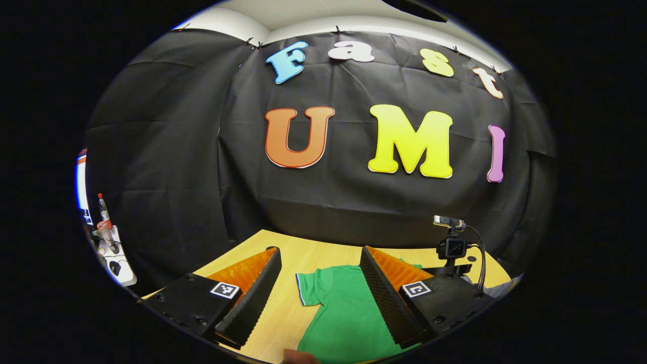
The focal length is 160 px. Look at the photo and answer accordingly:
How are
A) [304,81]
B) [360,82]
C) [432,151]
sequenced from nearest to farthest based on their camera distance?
[432,151] < [360,82] < [304,81]

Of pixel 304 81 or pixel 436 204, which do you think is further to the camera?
pixel 304 81

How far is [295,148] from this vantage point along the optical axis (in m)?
0.64

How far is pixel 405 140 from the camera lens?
1.703 ft

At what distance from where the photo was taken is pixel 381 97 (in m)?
0.55

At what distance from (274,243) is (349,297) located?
14.56 inches

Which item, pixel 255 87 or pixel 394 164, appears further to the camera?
pixel 255 87

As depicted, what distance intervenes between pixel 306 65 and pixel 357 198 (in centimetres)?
79.3

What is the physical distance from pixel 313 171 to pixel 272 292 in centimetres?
49.3

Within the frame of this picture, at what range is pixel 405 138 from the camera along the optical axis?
519 mm

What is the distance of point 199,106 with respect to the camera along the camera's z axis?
515 mm

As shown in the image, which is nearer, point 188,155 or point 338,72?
point 188,155

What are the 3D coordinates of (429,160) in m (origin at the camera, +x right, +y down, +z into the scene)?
(0.394, -0.102, 0.493)

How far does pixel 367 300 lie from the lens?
11.37 inches

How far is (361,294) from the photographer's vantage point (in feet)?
1.03

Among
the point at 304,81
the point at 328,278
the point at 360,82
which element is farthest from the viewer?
the point at 304,81

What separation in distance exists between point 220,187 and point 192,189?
0.15 metres

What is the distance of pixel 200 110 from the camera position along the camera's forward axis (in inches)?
20.76

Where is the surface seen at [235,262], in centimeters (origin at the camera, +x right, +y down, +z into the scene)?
(-27.9, 28.4, 40.5)

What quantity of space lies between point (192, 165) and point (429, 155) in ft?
3.19

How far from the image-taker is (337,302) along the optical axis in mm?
288

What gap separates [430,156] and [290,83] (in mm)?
747

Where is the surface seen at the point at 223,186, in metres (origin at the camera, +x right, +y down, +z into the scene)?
(-0.479, 0.013, 0.675)
